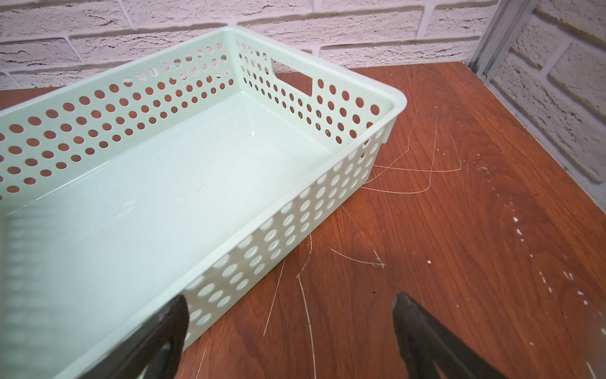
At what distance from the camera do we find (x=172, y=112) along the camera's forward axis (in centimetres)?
29.6

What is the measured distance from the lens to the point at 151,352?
71 millimetres

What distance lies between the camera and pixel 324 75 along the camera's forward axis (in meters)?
0.205

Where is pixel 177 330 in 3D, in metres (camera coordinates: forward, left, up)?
(0.086, 0.048, -0.054)

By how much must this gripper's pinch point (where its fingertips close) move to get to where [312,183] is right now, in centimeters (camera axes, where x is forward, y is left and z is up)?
(3.2, -0.9, 5.3)

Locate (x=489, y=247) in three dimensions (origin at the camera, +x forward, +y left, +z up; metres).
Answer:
(0.171, -0.156, -0.045)

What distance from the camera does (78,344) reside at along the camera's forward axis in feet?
0.505

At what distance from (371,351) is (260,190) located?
155 mm

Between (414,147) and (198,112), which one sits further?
(198,112)

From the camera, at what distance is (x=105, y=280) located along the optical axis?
0.180 metres

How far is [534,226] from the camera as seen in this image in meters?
0.178

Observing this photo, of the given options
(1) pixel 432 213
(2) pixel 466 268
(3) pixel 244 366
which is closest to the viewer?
(3) pixel 244 366

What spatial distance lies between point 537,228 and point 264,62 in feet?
1.021

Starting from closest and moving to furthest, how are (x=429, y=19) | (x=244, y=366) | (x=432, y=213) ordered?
(x=244, y=366) < (x=432, y=213) < (x=429, y=19)

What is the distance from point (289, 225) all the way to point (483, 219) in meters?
0.173

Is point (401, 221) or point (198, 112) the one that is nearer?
point (401, 221)

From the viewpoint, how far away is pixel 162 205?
0.222 metres

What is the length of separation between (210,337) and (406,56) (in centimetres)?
45.7

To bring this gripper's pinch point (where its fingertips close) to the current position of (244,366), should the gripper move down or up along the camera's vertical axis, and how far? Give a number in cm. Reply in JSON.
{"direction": "down", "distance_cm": 5.9}

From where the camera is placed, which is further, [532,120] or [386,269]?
[532,120]

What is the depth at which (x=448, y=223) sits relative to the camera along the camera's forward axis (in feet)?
0.609

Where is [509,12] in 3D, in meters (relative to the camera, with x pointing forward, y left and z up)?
(0.303, -0.306, 0.233)

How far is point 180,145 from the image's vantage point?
0.909 feet

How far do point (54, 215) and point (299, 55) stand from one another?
1.002 feet

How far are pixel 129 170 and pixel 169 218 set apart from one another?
0.103m

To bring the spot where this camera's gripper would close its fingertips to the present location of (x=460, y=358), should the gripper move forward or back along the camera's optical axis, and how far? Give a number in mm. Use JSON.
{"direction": "back", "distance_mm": 38}

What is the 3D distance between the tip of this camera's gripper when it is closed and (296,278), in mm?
76
